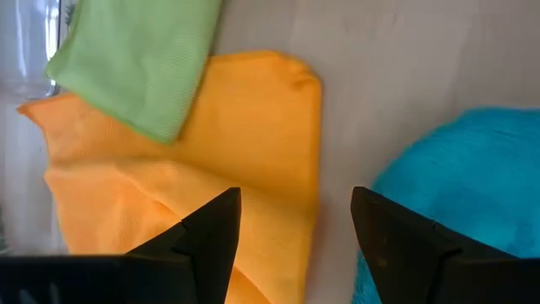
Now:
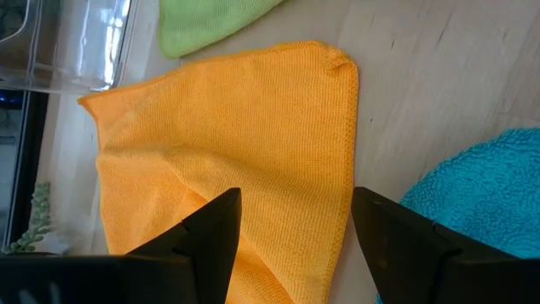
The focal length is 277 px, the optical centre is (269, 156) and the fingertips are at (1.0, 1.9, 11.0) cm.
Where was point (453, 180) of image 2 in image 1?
[418, 165]
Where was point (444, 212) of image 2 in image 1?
[412, 199]
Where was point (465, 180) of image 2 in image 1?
[430, 163]
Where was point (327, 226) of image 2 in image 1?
[296, 231]
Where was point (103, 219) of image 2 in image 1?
[64, 235]
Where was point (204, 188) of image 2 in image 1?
[168, 198]
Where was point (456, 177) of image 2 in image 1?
[420, 161]
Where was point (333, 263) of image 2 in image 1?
[304, 267]
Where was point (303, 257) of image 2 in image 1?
[276, 261]
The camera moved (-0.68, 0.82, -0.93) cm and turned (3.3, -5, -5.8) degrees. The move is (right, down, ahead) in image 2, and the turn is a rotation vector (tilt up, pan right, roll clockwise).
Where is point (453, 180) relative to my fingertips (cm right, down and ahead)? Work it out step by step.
Match in image 1: (418, 165)
Lens distortion: small
Corrected for the turn = (418, 165) rotated by (-3.3, 5, 5.8) degrees = (449, 199)
Shift in y = 199 - 180 = 19 px
Pixels from centre = 199 - 156 = 43 px
Depth = (focal length * move down - pixels from centre * move ahead) / shift = (277 * 0.82 - 43 * (-0.93)) / 19 = (227.14 - (-39.99)) / 19 = 267.13 / 19 = 14.1 cm
Right of the camera ≈ 9.5 cm
Down from the camera ≈ 1.3 cm
From the fingertips = (right, down, depth) - fingertips = (9.5, 1.3, 14.1) - (1.0, 1.9, 11.0) = (8.5, -0.6, 3.1) cm
Would the fingertips close on that exact spot? no
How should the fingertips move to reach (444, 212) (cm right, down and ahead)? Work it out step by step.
Match in image 1: (412, 199)
Lens distortion: small
Corrected for the turn = (412, 199) rotated by (-3.3, 5, 5.8) degrees = (440, 235)
Shift in y = 235 - 212 = 23 px
Pixels from centre = 235 - 156 = 79 px
Depth = (focal length * move down - pixels from centre * move ahead) / shift = (277 * 0.82 - 79 * (-0.93)) / 23 = (227.14 - (-73.47)) / 23 = 300.61 / 23 = 13.1 cm
Right of the camera = (x - centre x) * depth / focal length = (444 - 269) * 13.1 / 277 = 8.3 cm
Down from the camera = (y - centre y) * depth / focal length = (212 - 156) * 13.1 / 277 = 2.6 cm
From the fingertips = (right, down, depth) - fingertips = (8.3, 2.6, 13.1) - (1.0, 1.9, 11.0) = (7.3, 0.7, 2.1) cm
Would the fingertips close on that exact spot? no
